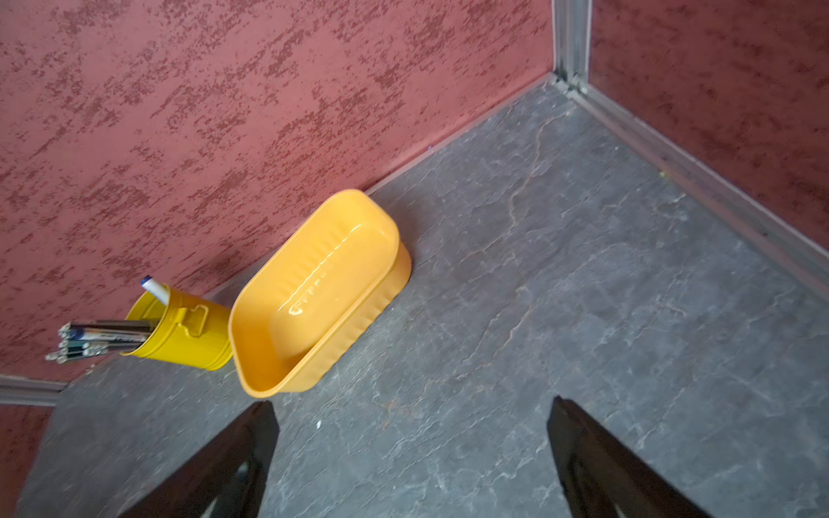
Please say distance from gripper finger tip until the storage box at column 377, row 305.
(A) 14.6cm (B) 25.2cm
(B)
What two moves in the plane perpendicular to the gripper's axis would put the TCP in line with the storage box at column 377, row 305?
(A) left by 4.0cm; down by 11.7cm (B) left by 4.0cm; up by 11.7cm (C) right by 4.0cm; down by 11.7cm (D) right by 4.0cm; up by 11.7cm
(A)
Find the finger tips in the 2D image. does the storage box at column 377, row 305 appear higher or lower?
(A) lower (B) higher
(B)
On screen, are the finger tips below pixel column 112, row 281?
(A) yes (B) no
(A)
